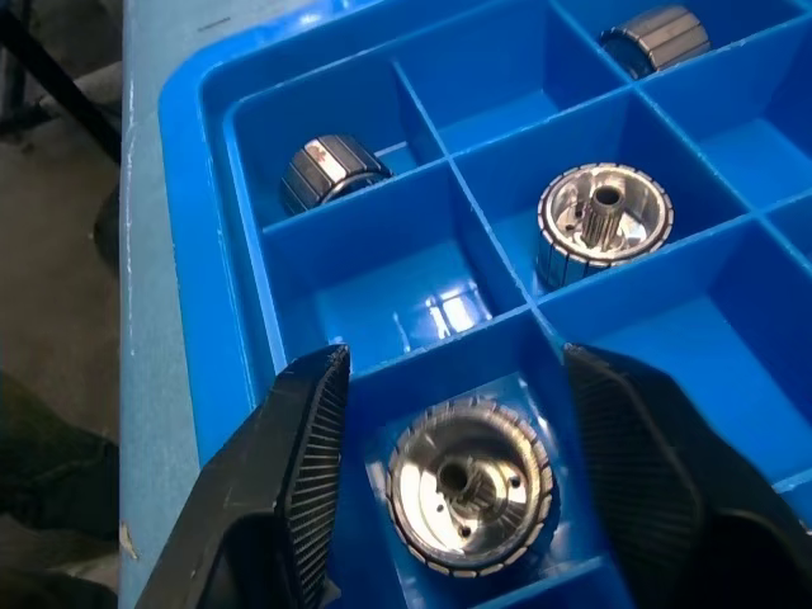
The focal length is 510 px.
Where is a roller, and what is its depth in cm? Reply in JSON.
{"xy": [471, 490], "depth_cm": 10.7}
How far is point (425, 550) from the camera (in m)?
0.104
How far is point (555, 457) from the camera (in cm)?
12.5
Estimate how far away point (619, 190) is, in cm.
13.1
